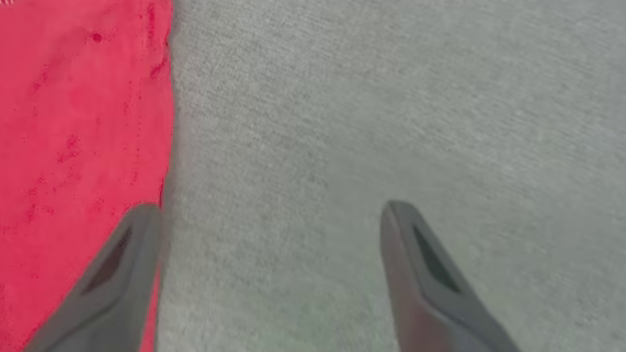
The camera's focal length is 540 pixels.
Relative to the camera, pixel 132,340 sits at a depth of 0.085 m.
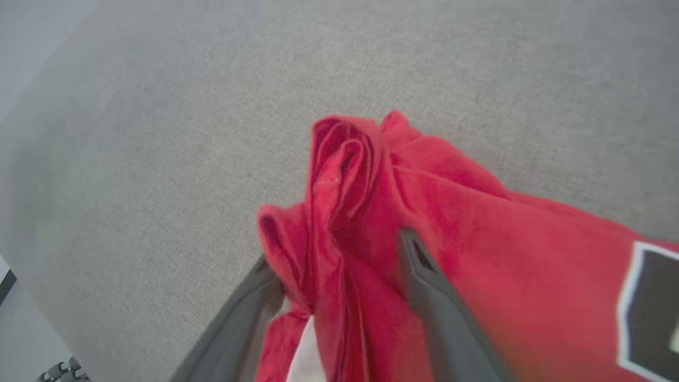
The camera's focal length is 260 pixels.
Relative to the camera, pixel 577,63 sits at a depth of 0.161 m.
